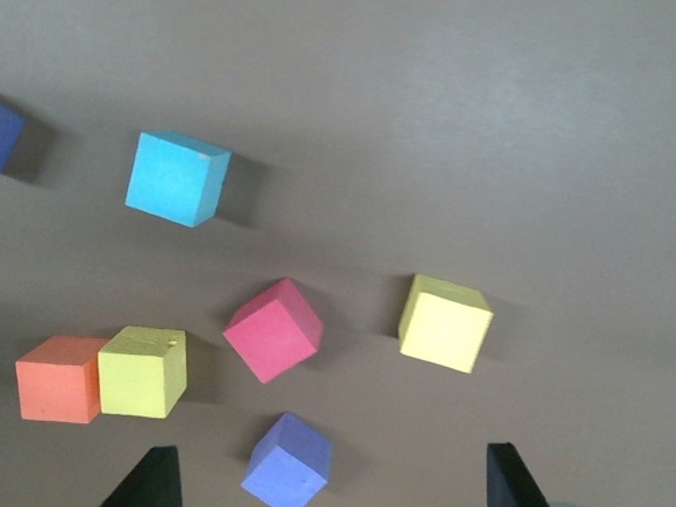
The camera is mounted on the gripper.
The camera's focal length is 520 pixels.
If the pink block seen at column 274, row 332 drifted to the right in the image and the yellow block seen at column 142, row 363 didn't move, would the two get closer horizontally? No
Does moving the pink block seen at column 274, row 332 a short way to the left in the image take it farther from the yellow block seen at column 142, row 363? No
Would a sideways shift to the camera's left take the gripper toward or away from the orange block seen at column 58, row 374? Toward
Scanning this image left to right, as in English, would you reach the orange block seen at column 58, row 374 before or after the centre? Before
